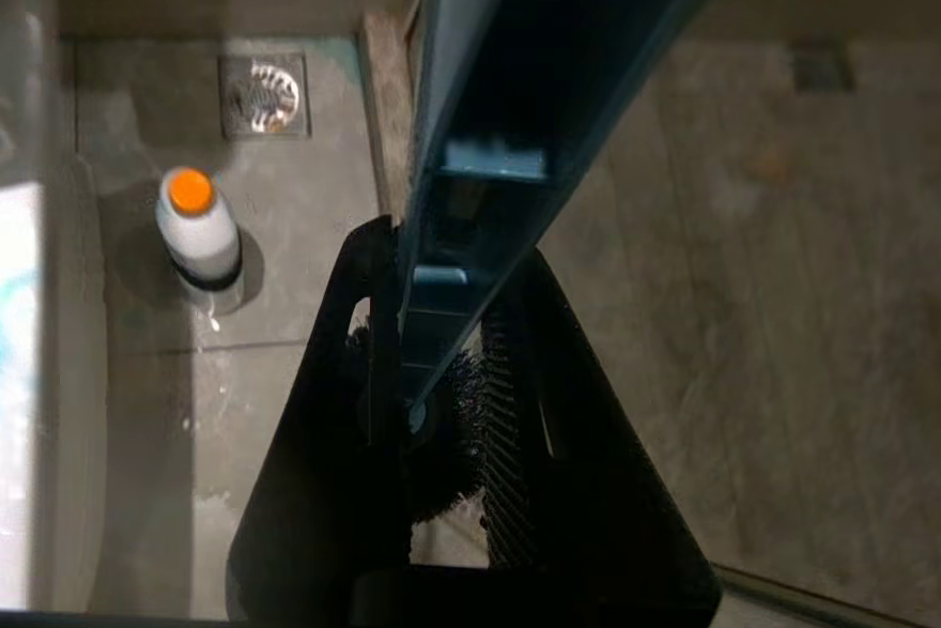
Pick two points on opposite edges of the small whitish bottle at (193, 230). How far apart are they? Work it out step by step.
Physical size ≈ 5.7 cm
Opposite edges: (165, 244), (231, 213)
Apparent size = √((231 - 165)² + (244 - 213)²) = 73 px
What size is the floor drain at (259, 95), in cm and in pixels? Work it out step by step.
Physical size ≈ 9.6 cm
Opposite edges: (220, 97), (307, 93)
Apparent size = √((307 - 220)² + (97 - 93)²) = 87 px
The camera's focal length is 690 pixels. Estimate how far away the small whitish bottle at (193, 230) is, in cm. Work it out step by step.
Depth = focal length · physical size / apparent size = 690 · 5.7 / 73 = 53.9 cm
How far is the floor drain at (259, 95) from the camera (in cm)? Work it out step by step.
Depth = focal length · physical size / apparent size = 690 · 9.6 / 87 = 76.1 cm
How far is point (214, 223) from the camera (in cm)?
50.7
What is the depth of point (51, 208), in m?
0.33
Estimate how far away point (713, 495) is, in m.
0.74
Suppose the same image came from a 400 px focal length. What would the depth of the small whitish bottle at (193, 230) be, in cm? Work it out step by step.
Depth = focal length · physical size / apparent size = 400 · 5.7 / 73 = 31.2 cm
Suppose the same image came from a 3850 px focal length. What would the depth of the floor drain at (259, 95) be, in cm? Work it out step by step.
Depth = focal length · physical size / apparent size = 3850 · 9.6 / 87 = 424.8 cm
